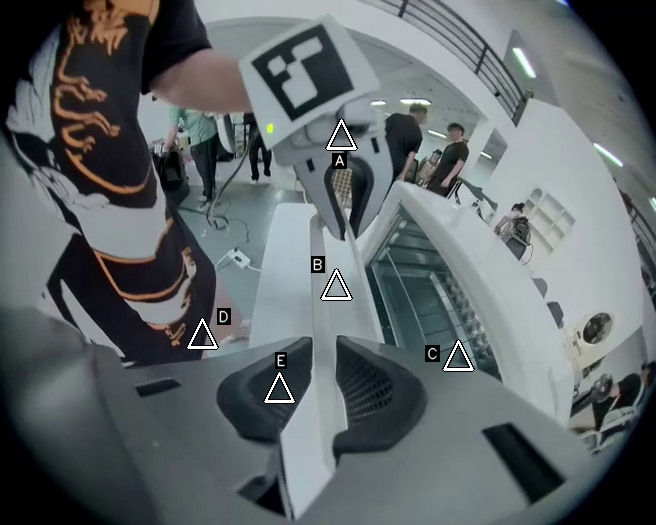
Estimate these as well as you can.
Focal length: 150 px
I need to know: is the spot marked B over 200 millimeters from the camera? yes
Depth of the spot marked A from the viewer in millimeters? 115
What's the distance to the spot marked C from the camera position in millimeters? 258
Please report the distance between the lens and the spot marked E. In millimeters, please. 52
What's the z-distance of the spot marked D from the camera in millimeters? 220
